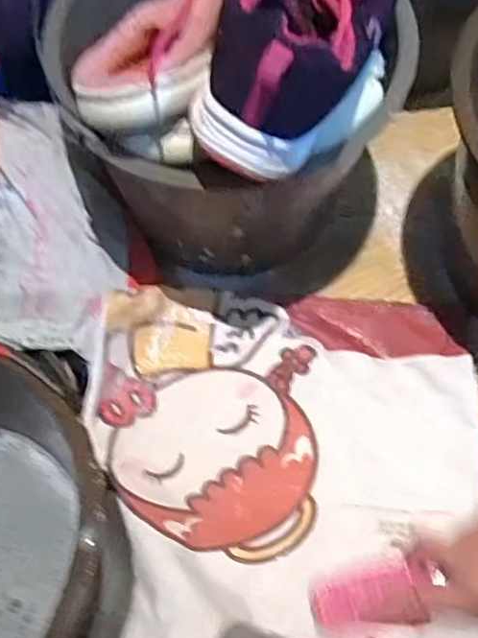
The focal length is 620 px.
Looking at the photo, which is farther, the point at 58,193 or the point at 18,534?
the point at 58,193

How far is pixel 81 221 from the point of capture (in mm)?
562

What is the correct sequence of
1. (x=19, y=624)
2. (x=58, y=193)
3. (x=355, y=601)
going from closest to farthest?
(x=19, y=624) → (x=355, y=601) → (x=58, y=193)

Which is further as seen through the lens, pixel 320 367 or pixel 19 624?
pixel 320 367

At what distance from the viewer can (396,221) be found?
25.11 inches

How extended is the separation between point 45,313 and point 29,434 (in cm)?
13.9

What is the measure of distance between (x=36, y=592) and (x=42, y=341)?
0.222 meters

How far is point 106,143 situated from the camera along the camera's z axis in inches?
17.78

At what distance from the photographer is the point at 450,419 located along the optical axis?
527 millimetres

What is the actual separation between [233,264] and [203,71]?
0.182 metres

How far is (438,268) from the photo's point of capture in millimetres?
631

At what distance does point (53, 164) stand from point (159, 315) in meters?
0.155

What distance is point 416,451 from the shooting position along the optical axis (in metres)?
0.518

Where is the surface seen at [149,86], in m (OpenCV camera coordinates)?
(-0.057, -0.140, 0.420)

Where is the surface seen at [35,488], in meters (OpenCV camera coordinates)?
(-0.144, 0.120, 0.419)

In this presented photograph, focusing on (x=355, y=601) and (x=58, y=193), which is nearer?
(x=355, y=601)

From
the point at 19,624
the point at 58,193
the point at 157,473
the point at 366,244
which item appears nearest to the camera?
the point at 19,624

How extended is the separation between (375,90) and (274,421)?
0.851 ft

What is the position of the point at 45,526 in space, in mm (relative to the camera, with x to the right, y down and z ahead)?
(-134, 143, 405)

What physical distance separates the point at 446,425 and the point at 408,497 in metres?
0.072

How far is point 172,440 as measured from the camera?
1.723 feet

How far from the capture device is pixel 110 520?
0.465m

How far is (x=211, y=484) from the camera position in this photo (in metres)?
0.504
